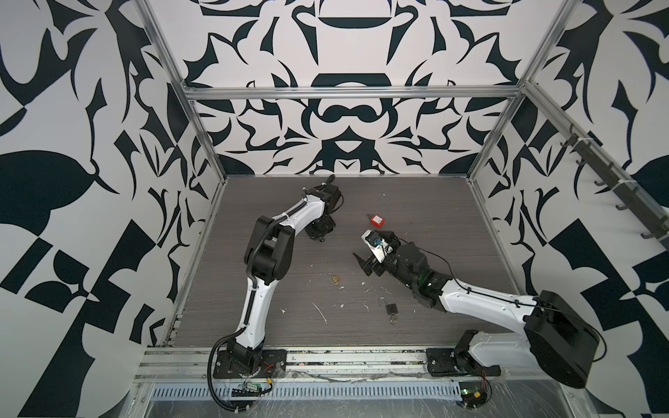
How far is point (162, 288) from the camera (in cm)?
90.1
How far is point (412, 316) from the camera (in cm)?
84.4
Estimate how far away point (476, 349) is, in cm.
62.6
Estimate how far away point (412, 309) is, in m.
0.859
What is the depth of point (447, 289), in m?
0.598
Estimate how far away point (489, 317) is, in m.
0.527
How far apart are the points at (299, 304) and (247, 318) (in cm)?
27.6
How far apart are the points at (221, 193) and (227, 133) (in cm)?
28.6
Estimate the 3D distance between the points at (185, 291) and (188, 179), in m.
0.412
